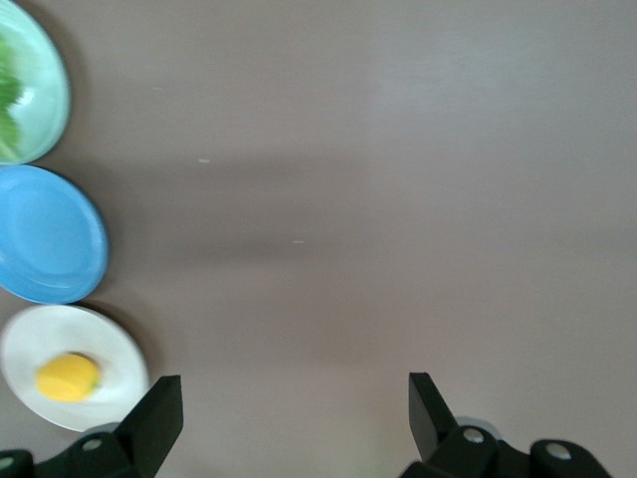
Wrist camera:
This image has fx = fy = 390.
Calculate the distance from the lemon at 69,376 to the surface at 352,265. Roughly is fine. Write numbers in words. Four hundred thirty-three millimetres
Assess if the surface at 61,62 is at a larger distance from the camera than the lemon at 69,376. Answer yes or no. No
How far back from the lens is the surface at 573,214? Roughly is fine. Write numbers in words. Four hundred sixty-six millimetres
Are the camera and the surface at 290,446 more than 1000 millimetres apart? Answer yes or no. No
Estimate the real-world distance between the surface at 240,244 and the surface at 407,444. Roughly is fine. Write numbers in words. Four hundred one millimetres
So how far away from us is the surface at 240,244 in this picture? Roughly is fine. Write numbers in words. Five hundred nineteen millimetres
